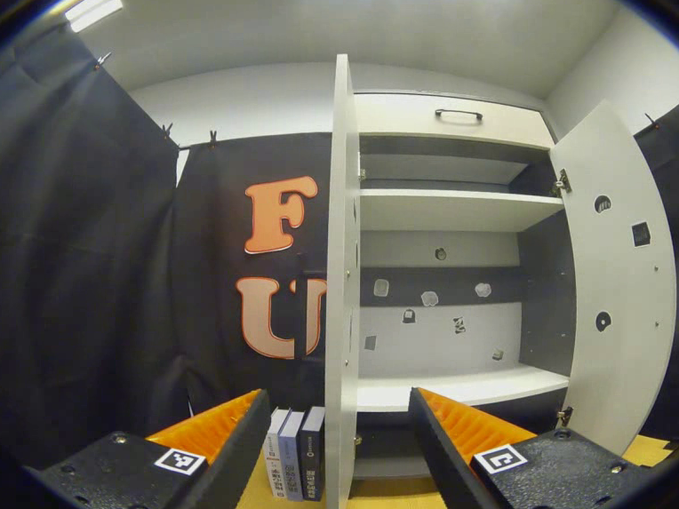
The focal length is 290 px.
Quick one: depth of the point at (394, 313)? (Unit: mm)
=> 742 millimeters
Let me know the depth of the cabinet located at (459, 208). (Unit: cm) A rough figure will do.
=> 58 centimeters
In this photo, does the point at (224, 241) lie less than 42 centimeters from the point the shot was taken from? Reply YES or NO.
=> NO
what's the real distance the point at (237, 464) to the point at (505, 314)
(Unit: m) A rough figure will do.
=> 0.82 meters
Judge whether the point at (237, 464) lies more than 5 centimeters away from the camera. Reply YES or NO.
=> YES
